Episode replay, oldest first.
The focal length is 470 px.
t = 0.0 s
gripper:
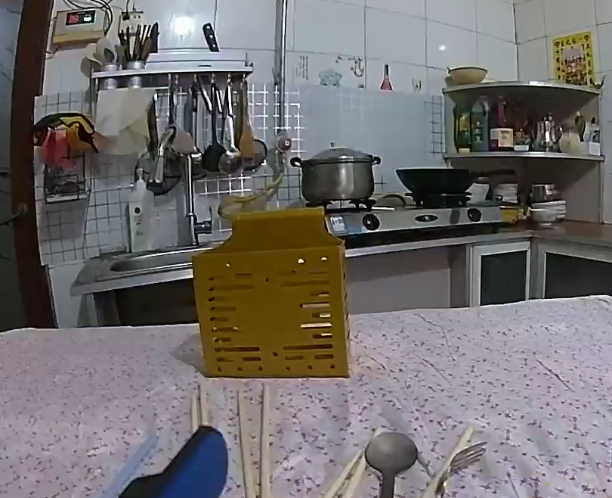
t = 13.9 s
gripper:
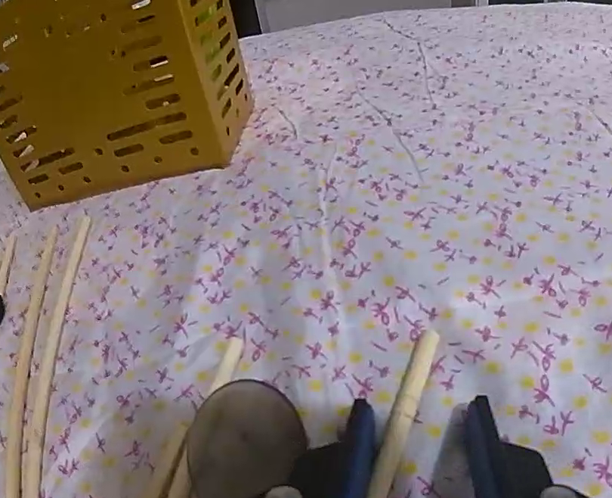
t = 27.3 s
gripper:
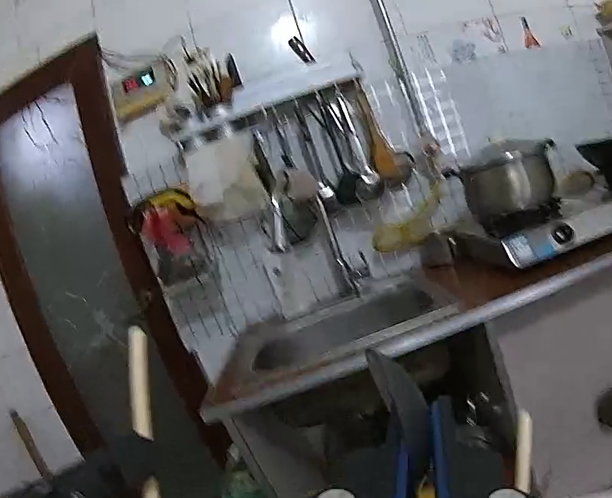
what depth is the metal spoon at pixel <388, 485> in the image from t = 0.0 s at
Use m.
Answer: 0.26
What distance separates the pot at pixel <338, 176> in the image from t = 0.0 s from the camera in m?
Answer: 1.47
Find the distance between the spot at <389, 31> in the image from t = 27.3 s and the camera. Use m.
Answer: 1.36
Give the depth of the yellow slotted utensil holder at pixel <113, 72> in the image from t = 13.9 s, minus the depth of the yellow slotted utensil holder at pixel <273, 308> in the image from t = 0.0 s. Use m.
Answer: -0.24
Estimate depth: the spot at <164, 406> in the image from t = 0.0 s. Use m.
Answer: 0.41
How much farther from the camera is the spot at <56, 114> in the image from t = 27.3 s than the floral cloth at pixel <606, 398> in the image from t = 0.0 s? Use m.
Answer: 1.11
